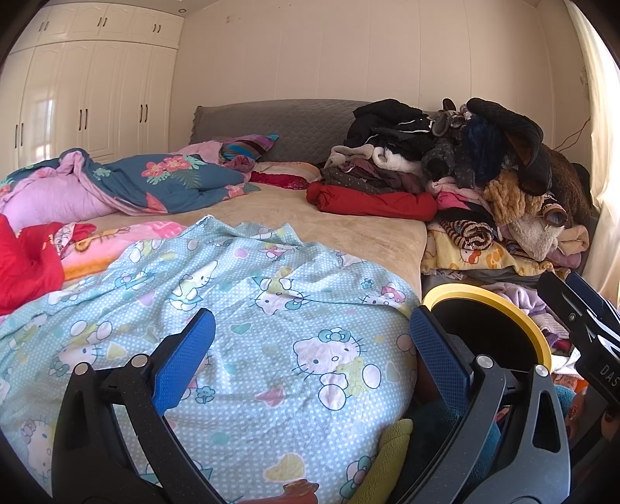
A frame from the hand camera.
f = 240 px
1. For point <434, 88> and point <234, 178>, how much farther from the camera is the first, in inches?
Point <434, 88> is 6.9 inches farther back.
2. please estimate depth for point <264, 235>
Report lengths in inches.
Depth: 22.1 inches.
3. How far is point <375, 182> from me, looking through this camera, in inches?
About 39.4 inches.
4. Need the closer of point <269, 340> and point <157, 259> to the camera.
Looks like point <269, 340>.
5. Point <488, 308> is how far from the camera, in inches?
The camera is 14.4 inches from point <488, 308>.
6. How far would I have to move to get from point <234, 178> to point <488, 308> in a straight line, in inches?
Estimated: 44.2 inches.
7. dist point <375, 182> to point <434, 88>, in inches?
42.9 inches
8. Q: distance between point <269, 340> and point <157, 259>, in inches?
Looks like 10.7 inches.
